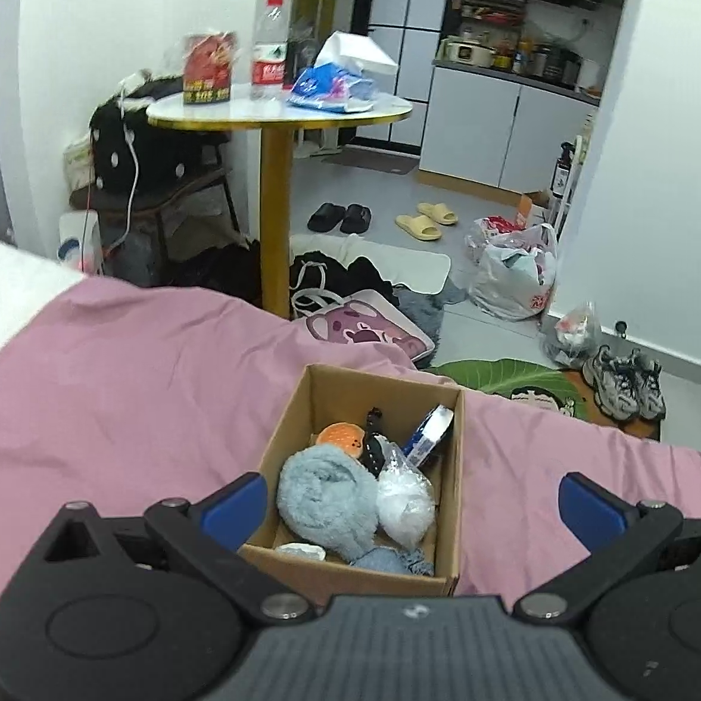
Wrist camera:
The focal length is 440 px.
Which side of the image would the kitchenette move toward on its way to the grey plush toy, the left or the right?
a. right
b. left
b
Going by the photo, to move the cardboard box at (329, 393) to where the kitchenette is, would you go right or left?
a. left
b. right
b
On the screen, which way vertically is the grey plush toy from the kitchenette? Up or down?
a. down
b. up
a
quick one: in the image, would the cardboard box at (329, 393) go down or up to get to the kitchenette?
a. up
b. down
a
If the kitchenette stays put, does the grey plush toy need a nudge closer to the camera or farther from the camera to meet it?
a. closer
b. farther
b
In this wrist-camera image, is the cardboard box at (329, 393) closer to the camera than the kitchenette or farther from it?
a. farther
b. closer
b
